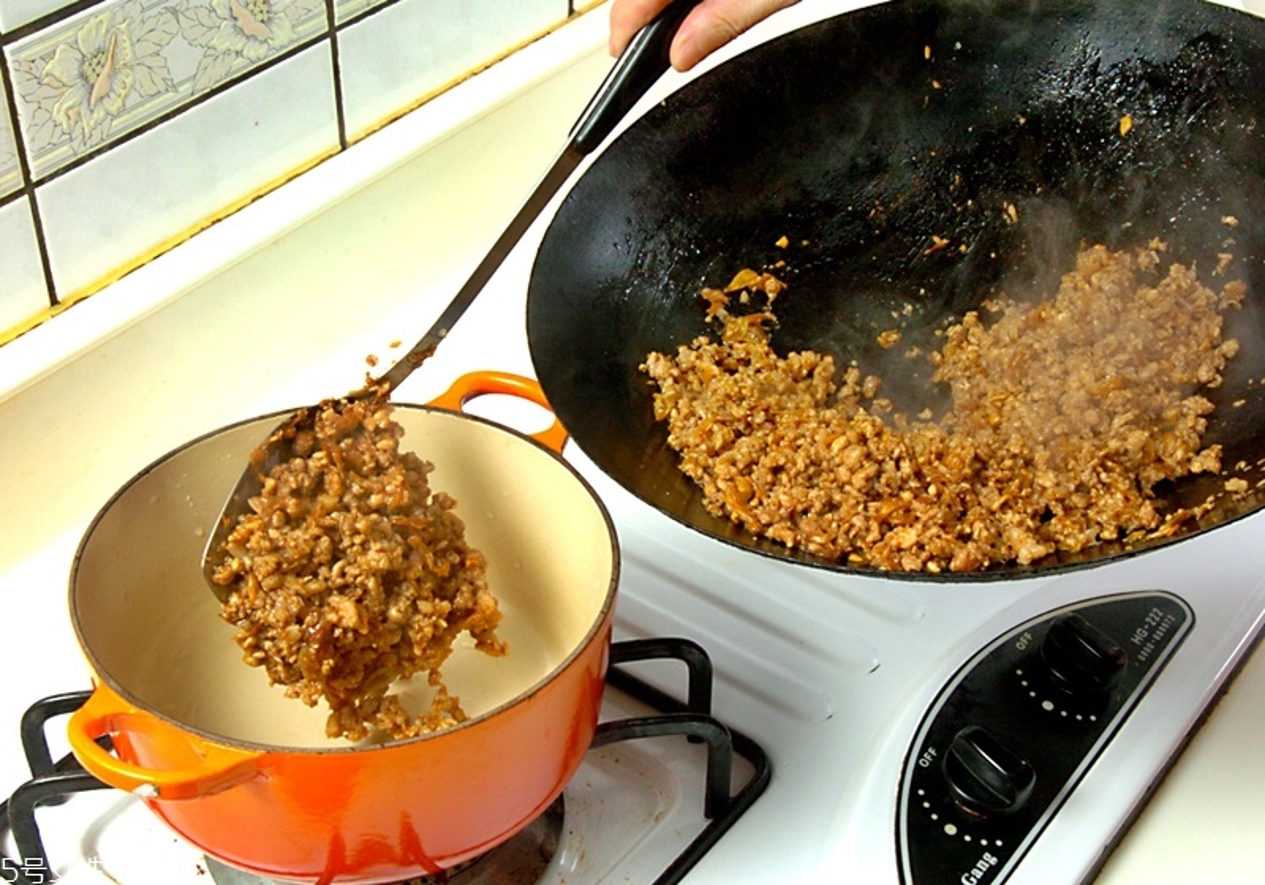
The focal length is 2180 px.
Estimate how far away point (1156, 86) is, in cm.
111.5
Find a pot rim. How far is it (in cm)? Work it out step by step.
Position in the image: (353, 748)
Endpoints: (73, 620), (619, 582)
Span in the image = sqrt((619 - 73)^2 + (620 - 582)^2) = 547 px
Actual span: about 22.3 cm
Distance = focal length * actual span / span in the image = 2180 * 22.3 / 547 = 88.9 cm
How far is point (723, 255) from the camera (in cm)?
112.4
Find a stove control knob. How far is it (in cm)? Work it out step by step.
Position in the image: (985, 773)
Endpoints: (949, 743), (1025, 802)
Span in the image = sqrt((1025 - 949)^2 + (802 - 743)^2) = 96 px
Actual span: about 4.3 cm
Distance = focal length * actual span / span in the image = 2180 * 4.3 / 96 = 97.6 cm
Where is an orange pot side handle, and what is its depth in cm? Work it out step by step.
Position in the image: (166, 743)
Endpoints: (67, 726), (253, 778)
Span in the image = sqrt((253 - 67)^2 + (778 - 726)^2) = 193 px
Actual span: about 7.4 cm
Distance = focal length * actual span / span in the image = 2180 * 7.4 / 193 = 83.6 cm
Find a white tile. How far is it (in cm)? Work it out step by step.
Position in the image: (185, 169)
Endpoints: (49, 252), (331, 84)
Span in the image = sqrt((331 - 49)^2 + (252 - 84)^2) = 328 px
Actual span: about 16.7 cm
Distance = focal length * actual span / span in the image = 2180 * 16.7 / 328 = 111.0 cm
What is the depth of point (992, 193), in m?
1.154
